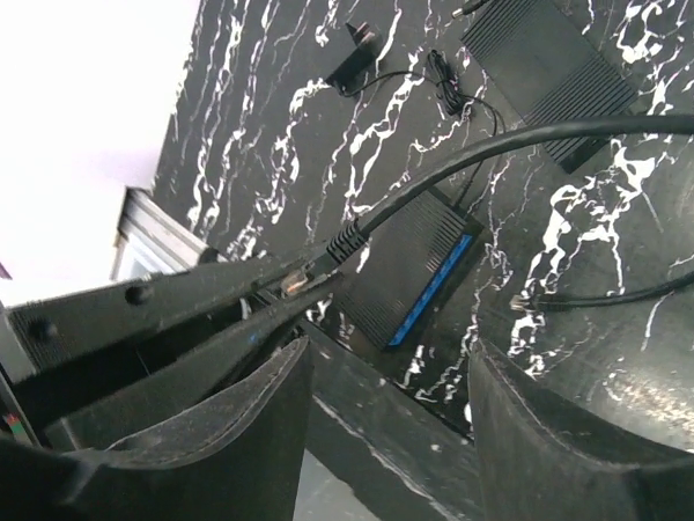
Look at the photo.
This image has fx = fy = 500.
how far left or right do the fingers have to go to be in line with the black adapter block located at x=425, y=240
Right 3.4 centimeters

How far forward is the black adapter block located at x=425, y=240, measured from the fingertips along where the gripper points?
21.1 centimeters

